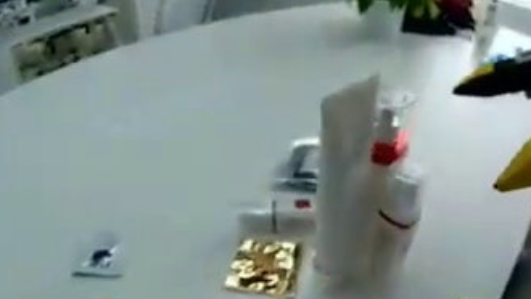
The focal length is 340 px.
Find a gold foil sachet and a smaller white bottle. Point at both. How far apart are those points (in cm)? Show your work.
Gold foil sachet: pixel (263, 269), depth: about 30.7 cm
Smaller white bottle: pixel (398, 216), depth: about 23.7 cm
Offset in the image plane: about 11.7 cm
Depth offset = 30.7 - 23.7 = 7.0 cm
Total distance = sqrt(offset in the image plane^2 + depth offset^2) = sqrt(11.7^2 + 7.0^2) = 13.6 cm
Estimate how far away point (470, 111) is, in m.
0.571
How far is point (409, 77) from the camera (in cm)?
70.4
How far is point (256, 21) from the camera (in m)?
1.182
